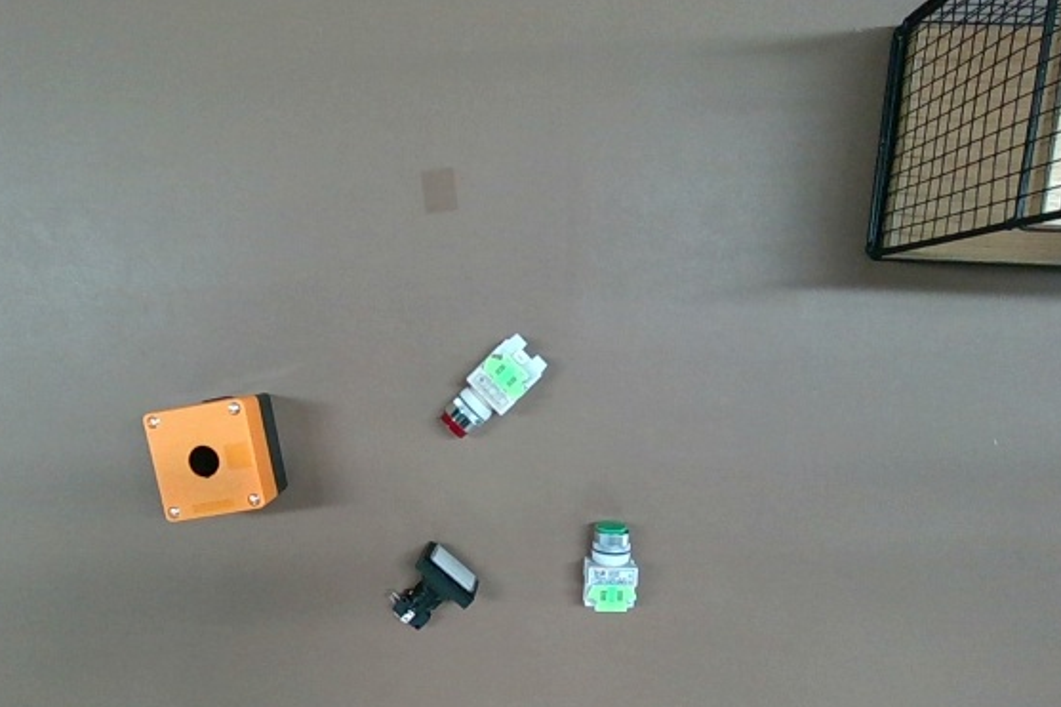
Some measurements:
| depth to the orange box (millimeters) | 512 |
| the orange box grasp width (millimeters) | 86 |
